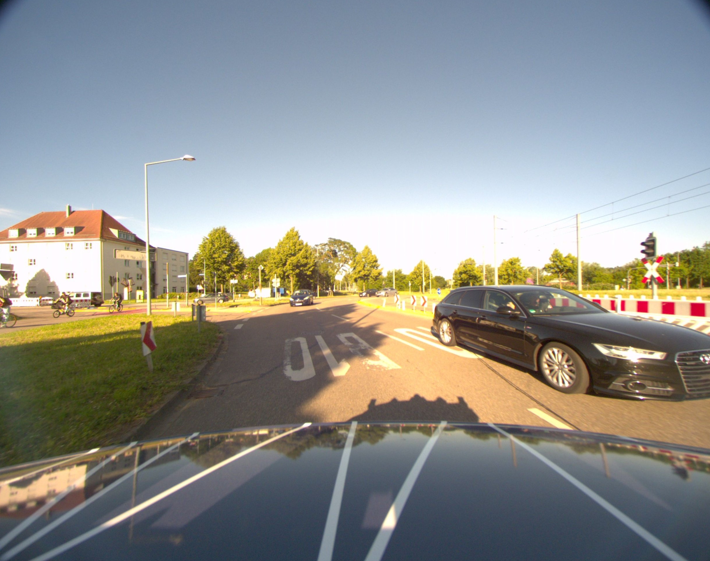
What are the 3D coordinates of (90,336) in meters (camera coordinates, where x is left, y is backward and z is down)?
(9.76, -9.71, 2.06)

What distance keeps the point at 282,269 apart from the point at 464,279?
180ft

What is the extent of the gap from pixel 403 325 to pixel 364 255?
164 ft

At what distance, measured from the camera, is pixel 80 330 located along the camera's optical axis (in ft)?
34.5

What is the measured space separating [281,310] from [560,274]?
7048 centimetres

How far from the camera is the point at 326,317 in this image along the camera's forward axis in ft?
45.7

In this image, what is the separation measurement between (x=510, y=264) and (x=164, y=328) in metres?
73.2

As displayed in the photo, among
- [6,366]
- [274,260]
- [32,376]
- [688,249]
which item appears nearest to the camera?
[32,376]

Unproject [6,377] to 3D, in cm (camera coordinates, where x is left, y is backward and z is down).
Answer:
(677, -508, 189)

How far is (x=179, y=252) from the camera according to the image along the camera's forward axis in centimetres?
6909

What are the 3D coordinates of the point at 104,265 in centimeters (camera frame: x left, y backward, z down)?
(4687, -4955, -264)

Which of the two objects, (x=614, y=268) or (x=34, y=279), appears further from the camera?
(x=614, y=268)

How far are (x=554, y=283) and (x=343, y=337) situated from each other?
87.8 meters

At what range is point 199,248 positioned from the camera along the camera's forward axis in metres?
40.9

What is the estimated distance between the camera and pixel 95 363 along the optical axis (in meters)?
5.77

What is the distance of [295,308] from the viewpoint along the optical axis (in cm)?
2123

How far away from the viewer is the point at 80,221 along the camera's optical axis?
174 ft

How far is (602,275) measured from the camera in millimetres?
68696

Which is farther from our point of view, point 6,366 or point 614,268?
point 614,268

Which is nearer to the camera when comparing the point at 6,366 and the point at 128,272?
the point at 6,366

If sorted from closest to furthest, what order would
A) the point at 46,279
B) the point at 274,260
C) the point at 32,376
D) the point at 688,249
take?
the point at 32,376 → the point at 274,260 → the point at 46,279 → the point at 688,249

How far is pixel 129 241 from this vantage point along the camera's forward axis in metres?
54.7

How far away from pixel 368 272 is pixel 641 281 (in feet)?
158
